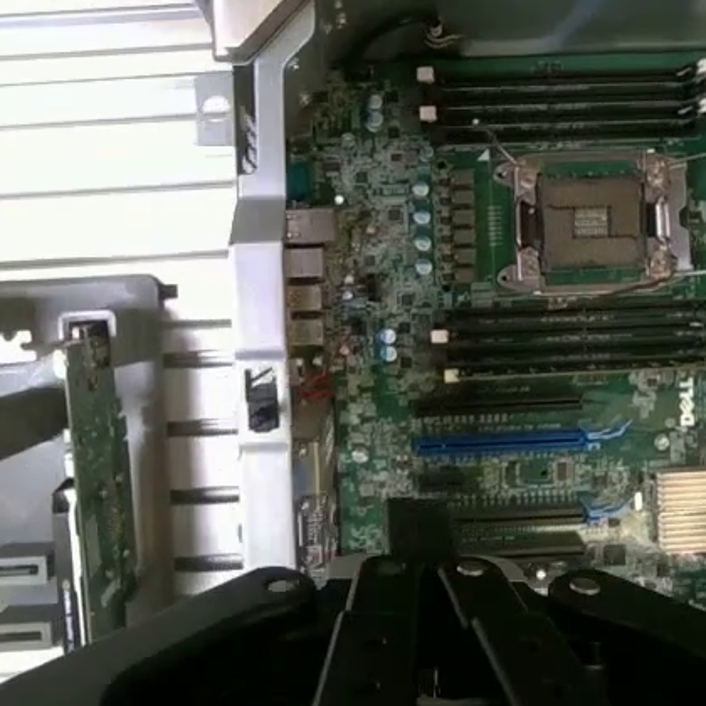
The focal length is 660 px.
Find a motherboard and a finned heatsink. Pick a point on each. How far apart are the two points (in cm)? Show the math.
Motherboard: pixel (385, 239), depth: about 35.6 cm
Finned heatsink: pixel (698, 505), depth: about 35.2 cm
Offset across the image: about 22.0 cm
Depth offset = 35.6 - 35.2 = 0.4 cm
Straight-line distance = sqrt(offset across the image^2 + depth offset^2) = sqrt(22.0^2 + 0.4^2) = 22.0 cm
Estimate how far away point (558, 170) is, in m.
0.354
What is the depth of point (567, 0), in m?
0.298
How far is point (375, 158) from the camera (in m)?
0.356
